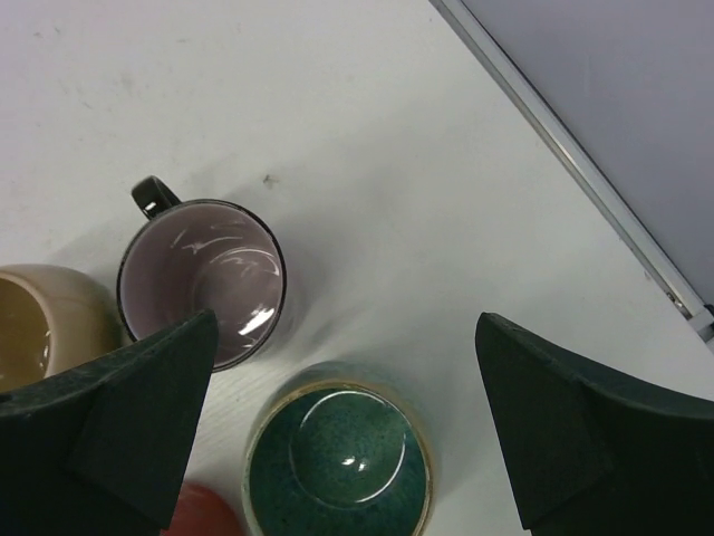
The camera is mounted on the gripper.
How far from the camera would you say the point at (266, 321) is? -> Roughly 29.6 cm.
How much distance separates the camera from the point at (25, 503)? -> Roughly 6.4 cm.
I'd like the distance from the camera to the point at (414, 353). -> Roughly 29.4 cm.
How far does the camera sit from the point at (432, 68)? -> Roughly 33.0 cm.
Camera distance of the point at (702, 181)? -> Roughly 27.2 cm.
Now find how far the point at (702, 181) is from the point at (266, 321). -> Roughly 29.2 cm.
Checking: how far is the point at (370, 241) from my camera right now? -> Roughly 30.8 cm.
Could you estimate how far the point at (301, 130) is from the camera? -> Roughly 32.5 cm.
